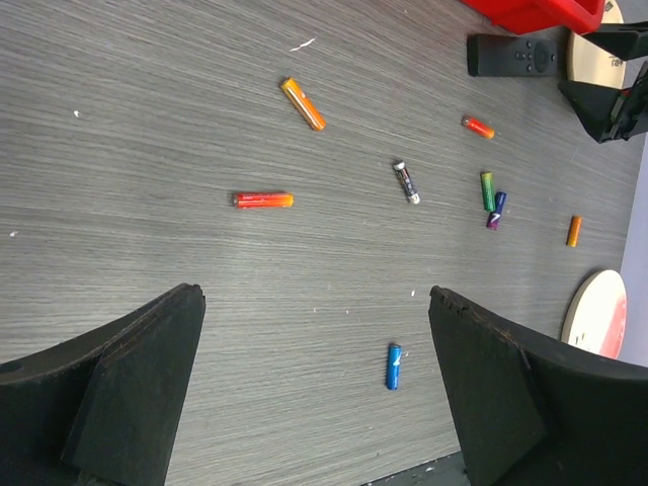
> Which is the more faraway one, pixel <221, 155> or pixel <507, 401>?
pixel <221, 155>
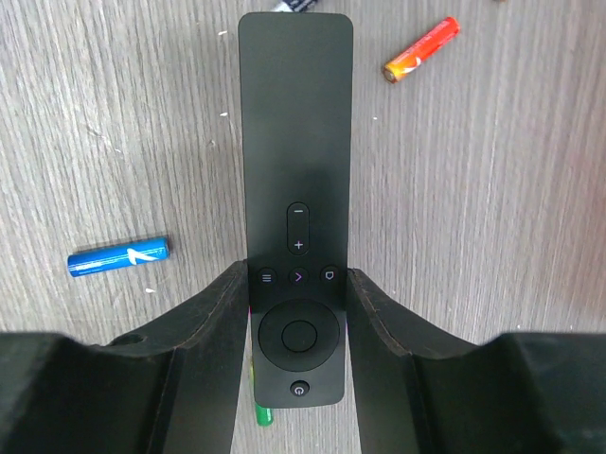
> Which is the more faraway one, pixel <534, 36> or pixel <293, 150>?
pixel <534, 36>
